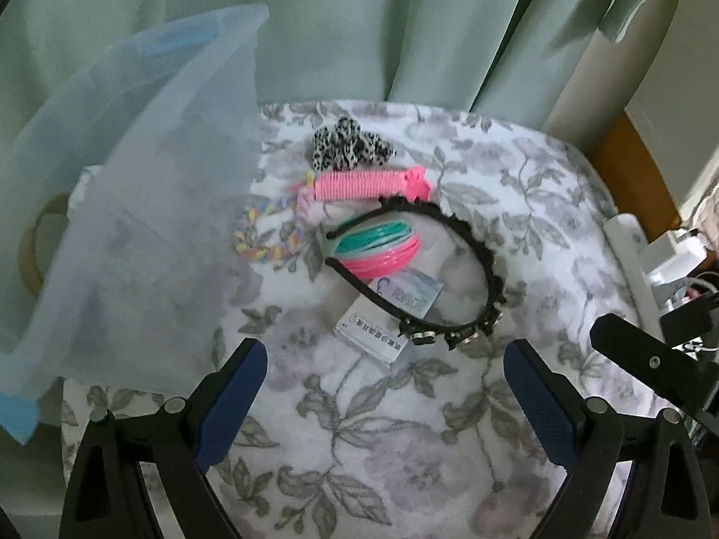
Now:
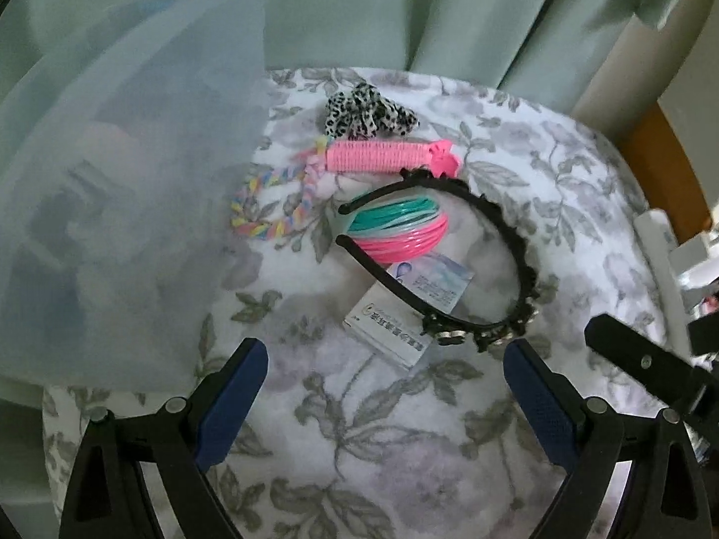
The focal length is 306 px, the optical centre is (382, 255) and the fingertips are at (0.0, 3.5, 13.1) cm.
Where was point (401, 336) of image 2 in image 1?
[382, 338]
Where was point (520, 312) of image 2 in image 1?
[488, 315]
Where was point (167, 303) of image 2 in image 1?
[181, 319]
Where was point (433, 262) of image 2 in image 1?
[408, 276]
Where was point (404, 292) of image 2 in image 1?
[382, 302]
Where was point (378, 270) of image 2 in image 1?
[360, 285]
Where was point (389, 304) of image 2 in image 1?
[371, 312]
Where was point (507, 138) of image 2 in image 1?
[478, 159]
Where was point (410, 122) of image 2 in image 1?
[387, 154]
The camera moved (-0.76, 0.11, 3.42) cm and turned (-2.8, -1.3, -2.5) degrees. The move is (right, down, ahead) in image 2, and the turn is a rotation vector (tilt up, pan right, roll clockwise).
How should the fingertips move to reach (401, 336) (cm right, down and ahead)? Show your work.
Match in image 1: (382, 338)
Lens distortion: small
Corrected for the turn = (382, 338) rotated by (2.8, 1.3, 2.5) degrees = (386, 322)
Shift in x = 386 − 401 = -15 px
Pixels from centre = 386 − 382 = 4 px
Depth = (focal length × move right − pixels from centre × move ahead) / shift = (306 × (-0.76) − 4 × 3.42) / (-15) = (-232.56 − 13.68) / (-15) = -246.24 / (-15) = 16.4 cm
Right of the camera = (x − centre x) × depth / focal length = (401 − 382) × 16.4 / 306 = 1.0 cm
Down from the camera = (y − centre y) × depth / focal length = (336 − 255) × 16.4 / 306 = 4.3 cm
Offset = (right, down, depth) − fingertips = (1.0, 4.3, 16.4) − (0.0, 3.5, 13.1) = (1.0, 0.8, 3.3) cm
If I closed now, would that point be between the fingertips? no
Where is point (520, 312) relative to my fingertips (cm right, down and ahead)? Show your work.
Match in image 1: (488, 315)
Lens distortion: too large to triangulate
Estimated depth ≈ 17.7 cm
Right of the camera ≈ 8.7 cm
Down from the camera ≈ 3.6 cm
Offset = (right, down, depth) − fingertips = (8.7, 3.6, 17.7) − (0.0, 3.5, 13.1) = (8.7, 0.1, 4.6) cm
If I closed now, would that point be between the fingertips? no
